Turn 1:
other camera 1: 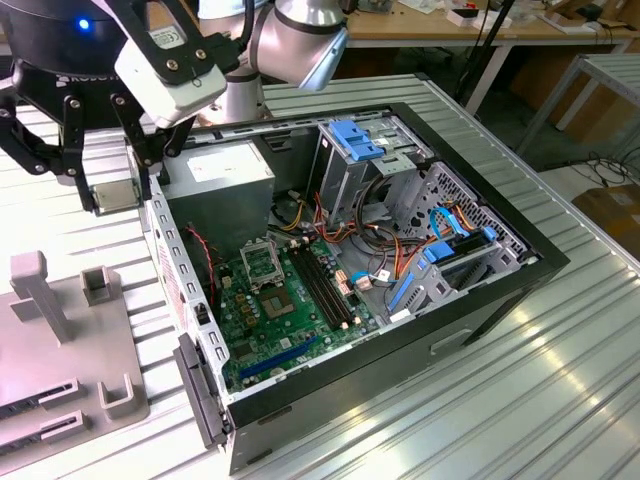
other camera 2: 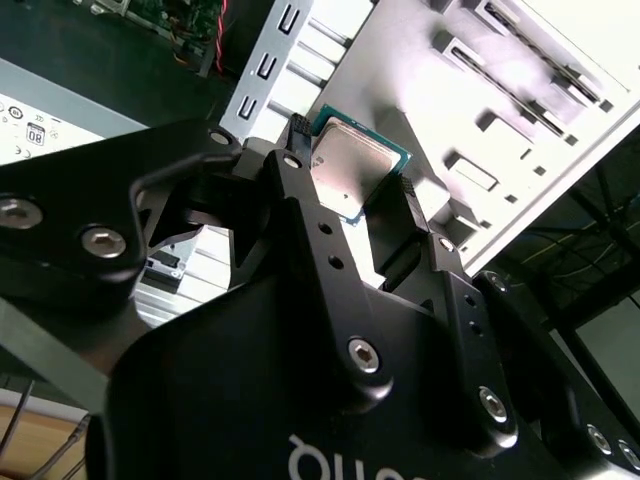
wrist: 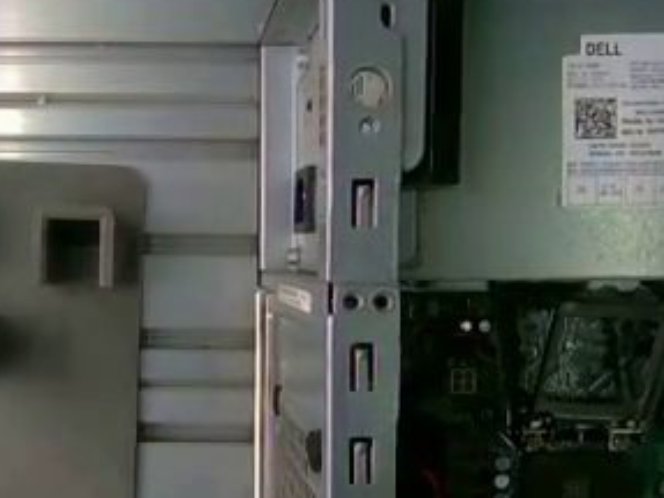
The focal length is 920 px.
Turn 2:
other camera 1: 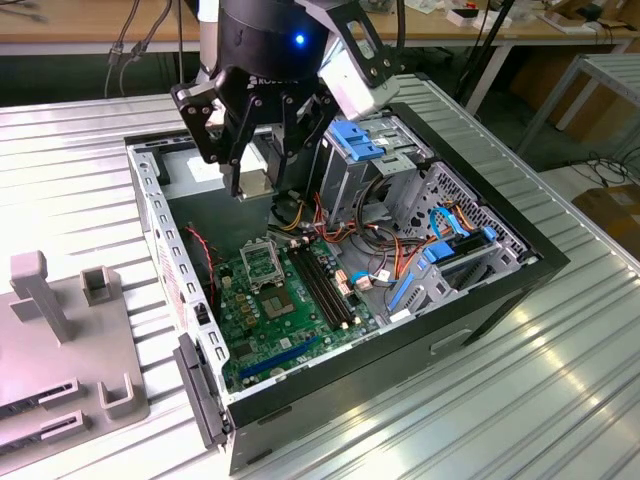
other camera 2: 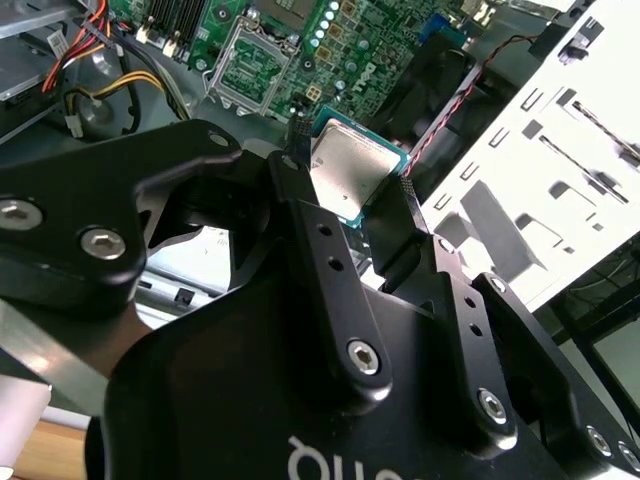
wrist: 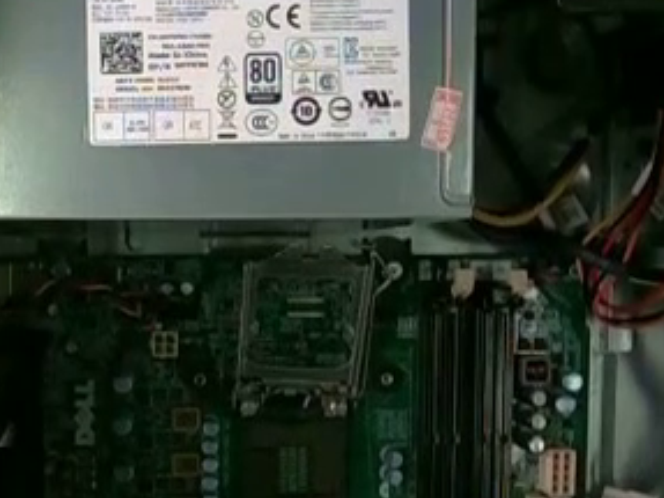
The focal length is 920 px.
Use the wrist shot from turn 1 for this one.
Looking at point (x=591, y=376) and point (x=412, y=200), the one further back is point (x=591, y=376).
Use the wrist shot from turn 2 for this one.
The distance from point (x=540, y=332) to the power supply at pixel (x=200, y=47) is 21 centimetres.
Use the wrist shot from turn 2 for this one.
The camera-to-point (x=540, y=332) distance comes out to 38 centimetres.
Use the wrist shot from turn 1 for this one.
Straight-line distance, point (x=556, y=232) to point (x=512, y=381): 16 centimetres.
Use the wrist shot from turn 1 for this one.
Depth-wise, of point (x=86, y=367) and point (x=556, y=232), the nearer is point (x=556, y=232).
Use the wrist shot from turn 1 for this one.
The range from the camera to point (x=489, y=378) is 38 centimetres.
